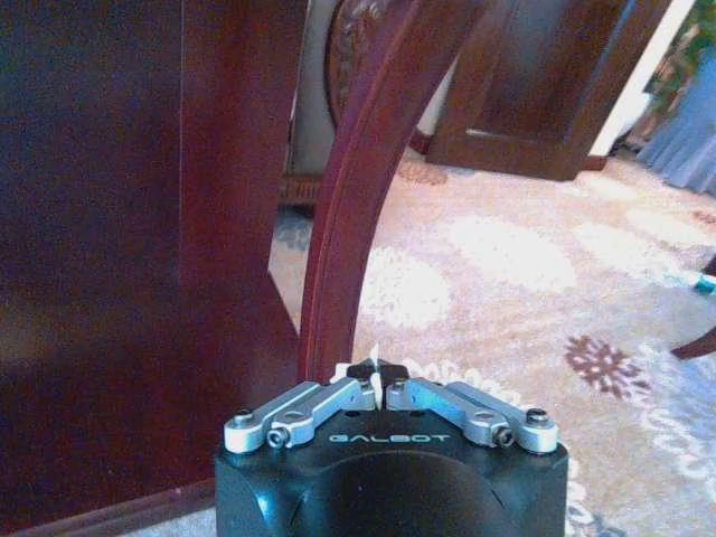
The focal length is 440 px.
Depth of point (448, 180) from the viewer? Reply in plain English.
1.89 metres.
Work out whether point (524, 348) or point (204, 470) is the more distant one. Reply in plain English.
Looks like point (524, 348).
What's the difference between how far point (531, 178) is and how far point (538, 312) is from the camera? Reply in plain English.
By about 0.95 metres.
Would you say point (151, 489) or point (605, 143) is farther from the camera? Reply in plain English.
It would be point (605, 143).
